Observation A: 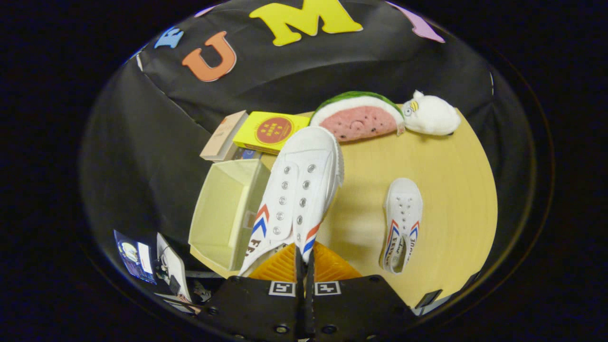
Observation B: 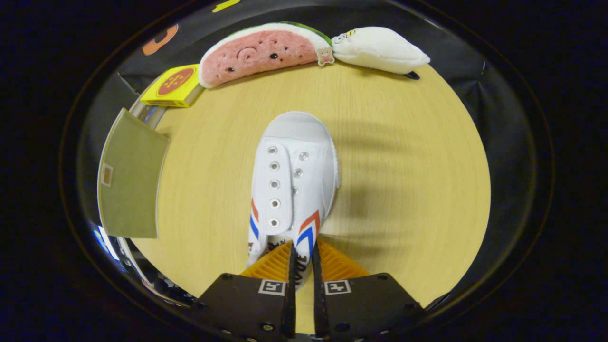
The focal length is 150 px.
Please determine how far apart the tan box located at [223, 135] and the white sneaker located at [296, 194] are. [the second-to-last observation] Around 57.7 cm, point to point.
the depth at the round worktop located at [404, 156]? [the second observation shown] Depth: 16.5 cm.
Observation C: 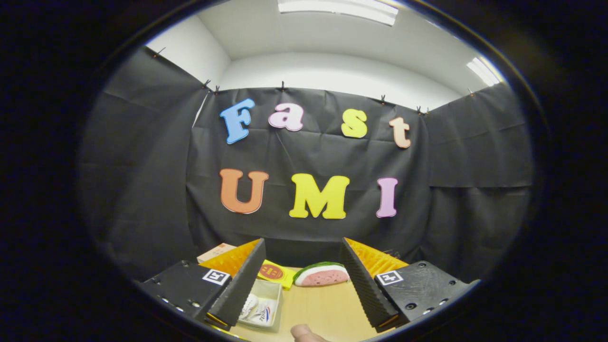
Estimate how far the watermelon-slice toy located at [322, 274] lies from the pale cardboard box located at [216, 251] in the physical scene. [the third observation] 63.7 cm or so.
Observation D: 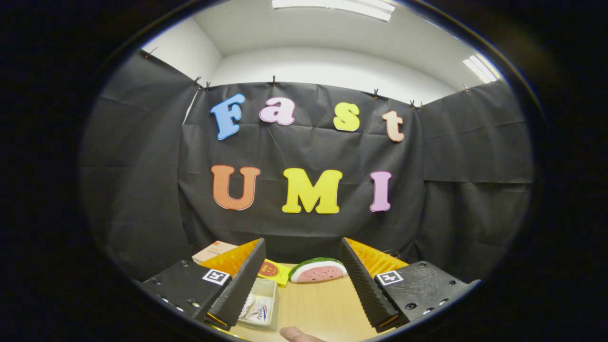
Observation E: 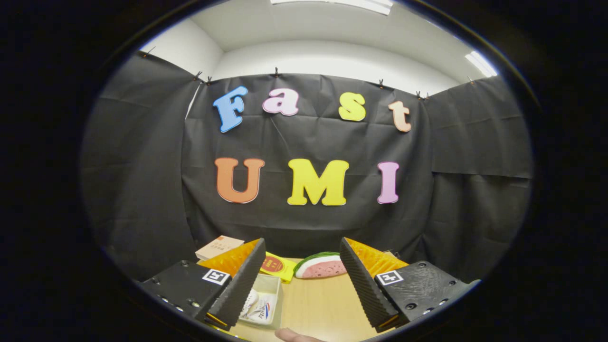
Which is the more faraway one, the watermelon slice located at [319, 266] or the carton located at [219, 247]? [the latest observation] The carton is farther.
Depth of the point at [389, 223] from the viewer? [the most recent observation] Approximately 93.0 cm.
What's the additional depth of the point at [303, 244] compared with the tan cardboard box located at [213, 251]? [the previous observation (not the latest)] Estimated 25.7 cm.
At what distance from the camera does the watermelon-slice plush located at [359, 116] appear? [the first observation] Around 34.8 cm.
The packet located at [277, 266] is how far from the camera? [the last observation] Maybe 57.4 cm.
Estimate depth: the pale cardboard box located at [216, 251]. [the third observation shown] Somewhere near 67.8 cm.
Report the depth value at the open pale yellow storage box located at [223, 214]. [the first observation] Close to 40.3 cm.
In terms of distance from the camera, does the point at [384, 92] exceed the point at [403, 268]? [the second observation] yes
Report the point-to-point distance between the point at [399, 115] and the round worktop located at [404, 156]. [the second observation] 7.9 cm
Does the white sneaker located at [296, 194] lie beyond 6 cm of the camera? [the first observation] yes
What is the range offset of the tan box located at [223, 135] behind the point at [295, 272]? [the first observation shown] I'd say 47.0 cm.
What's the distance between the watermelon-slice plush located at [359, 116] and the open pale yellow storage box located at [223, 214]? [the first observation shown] Estimated: 50.2 cm.
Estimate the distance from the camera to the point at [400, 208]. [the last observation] The point at [400, 208] sits about 94.0 cm away.
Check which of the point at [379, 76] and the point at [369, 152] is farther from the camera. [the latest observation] That's the point at [379, 76].
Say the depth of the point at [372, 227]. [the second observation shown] It's roughly 14.9 cm from the lens.
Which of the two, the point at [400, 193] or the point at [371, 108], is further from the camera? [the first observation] It's the point at [371, 108].
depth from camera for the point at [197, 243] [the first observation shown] It's 29.0 cm away.
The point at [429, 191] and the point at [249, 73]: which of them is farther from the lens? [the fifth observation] The point at [249, 73], it's more distant.
